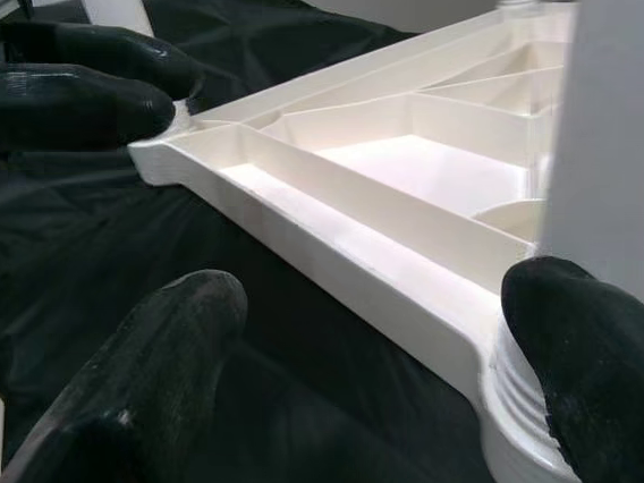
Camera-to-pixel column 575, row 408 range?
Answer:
7.3 centimetres
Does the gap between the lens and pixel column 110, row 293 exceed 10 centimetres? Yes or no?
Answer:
yes
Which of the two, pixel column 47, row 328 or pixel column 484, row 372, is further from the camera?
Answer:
pixel column 47, row 328
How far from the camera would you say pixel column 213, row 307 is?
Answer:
8.4 centimetres
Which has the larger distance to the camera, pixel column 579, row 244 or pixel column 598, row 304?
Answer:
pixel column 579, row 244
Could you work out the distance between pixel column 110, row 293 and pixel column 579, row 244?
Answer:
21.3 centimetres
